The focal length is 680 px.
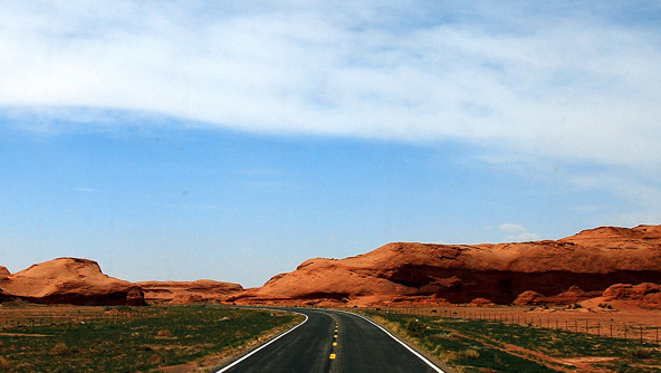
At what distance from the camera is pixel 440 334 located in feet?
130

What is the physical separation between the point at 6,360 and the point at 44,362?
5.73 feet

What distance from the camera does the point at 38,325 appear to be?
50.3 metres

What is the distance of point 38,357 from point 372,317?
4389 cm

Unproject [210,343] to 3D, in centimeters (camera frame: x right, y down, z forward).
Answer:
(-591, 764, 3238)

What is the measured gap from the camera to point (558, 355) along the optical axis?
30.6m

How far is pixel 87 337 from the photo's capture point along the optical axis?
123 feet

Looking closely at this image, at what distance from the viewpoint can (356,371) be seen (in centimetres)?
2053

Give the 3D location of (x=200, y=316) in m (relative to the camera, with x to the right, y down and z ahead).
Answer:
(-13.51, 13.42, 68.33)

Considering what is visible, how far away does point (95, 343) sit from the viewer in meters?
33.4

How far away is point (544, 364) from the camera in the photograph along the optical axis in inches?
1016

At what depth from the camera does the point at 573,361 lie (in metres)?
28.4

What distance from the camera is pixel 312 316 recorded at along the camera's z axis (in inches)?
2693

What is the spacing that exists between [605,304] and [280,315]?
39.1 m

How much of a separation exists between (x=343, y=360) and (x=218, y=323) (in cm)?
3105

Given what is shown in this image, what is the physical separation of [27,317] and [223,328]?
2911 centimetres

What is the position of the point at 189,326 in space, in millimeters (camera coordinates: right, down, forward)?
(-10536, 10390, 49084)

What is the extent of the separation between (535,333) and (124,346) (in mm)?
27697
